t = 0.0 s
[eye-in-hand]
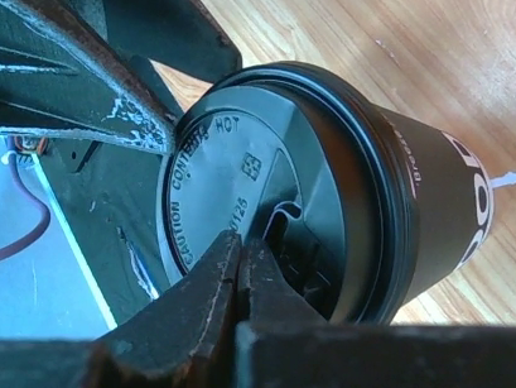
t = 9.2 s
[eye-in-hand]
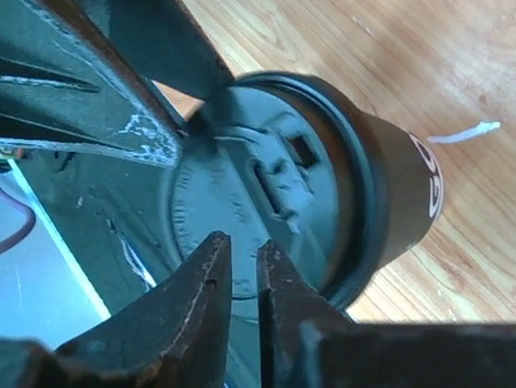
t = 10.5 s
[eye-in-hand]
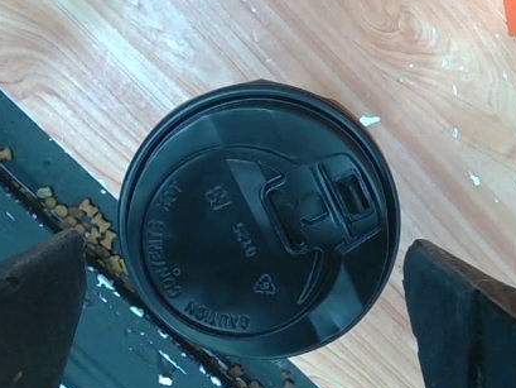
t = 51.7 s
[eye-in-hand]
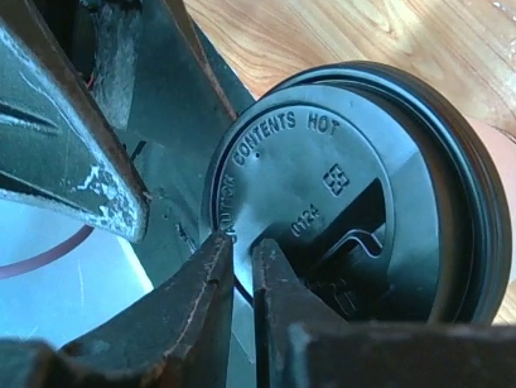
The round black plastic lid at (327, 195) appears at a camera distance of 5.3in.
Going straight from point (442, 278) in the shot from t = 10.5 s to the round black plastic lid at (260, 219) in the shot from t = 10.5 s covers 2.4in.
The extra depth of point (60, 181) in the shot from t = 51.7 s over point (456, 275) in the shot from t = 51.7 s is 1.2in.
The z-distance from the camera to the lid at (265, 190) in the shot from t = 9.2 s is 6.8in.
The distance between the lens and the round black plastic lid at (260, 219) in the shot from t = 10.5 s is 6.3in.
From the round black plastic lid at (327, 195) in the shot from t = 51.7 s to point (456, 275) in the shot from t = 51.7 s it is 1.4in.
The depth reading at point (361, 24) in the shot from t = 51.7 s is 10.3in.
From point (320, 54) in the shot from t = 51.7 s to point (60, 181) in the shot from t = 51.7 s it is 6.6in.
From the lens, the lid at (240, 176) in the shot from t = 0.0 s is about 5.9in away.
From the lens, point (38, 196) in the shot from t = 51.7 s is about 6.0in away.
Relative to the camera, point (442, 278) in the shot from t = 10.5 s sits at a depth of 4.5in.
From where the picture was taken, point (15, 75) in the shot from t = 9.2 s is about 6.7in away.
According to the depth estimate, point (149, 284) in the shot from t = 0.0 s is 14.6in from the camera.
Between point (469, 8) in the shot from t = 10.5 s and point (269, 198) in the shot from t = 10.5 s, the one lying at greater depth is point (469, 8) in the shot from t = 10.5 s.
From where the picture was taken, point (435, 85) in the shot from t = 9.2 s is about 10.1in away.
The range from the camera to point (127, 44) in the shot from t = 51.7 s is 8.0in.
